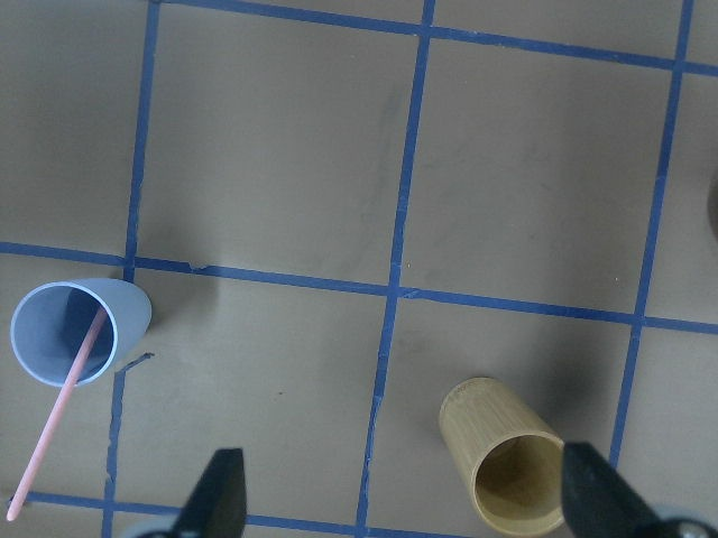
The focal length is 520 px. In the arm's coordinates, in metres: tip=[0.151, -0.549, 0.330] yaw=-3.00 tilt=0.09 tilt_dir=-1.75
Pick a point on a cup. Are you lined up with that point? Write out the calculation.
Cup: at (80, 332)
Spot straight below the gripper: (365, 321)
Gap right in the image ≈ -0.252 m
Gap up in the image ≈ -0.001 m
Image right, in the arm's axes = (cos(yaw), sin(yaw)) = (cos(-3.00), sin(-3.00)) = (-0.990, -0.141)
Image up, in the arm's axes = (-sin(yaw), cos(yaw)) = (0.141, -0.990)
Move = gap right · image right + gap up · image up = -0.252 · (-0.990, -0.141) + (-0.001) · (0.141, -0.990) = (0.249, 0.037) m
New position = tip + move = (0.151, -0.549) + (0.249, 0.037) = (0.400, -0.512) m
Distance to move = √(0.249² + 0.037²) = 0.252 m
Lined up (within 0.02 m)? 0.252 ≥ 0.02, so no
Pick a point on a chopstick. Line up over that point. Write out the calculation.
Chopstick: at (54, 419)
Spot straight below the gripper: (365, 321)
Gap right in the image ≈ -0.226 m
Gap up in the image ≈ -0.051 m
Image right, in the arm's axes = (cos(yaw), sin(yaw)) = (cos(-3.00), sin(-3.00)) = (-0.990, -0.141)
Image up, in the arm's axes = (-sin(yaw), cos(yaw)) = (0.141, -0.990)
Move = gap right · image right + gap up · image up = -0.226 · (-0.990, -0.141) + (-0.051) · (0.141, -0.990) = (0.217, 0.082) m
New position = tip + move = (0.151, -0.549) + (0.217, 0.082) = (0.368, -0.467) m
Distance to move = √(0.217² + 0.082²) = 0.232 m
Lined up before the move (within 0.02 m)? 0.232 ≥ 0.02, so no
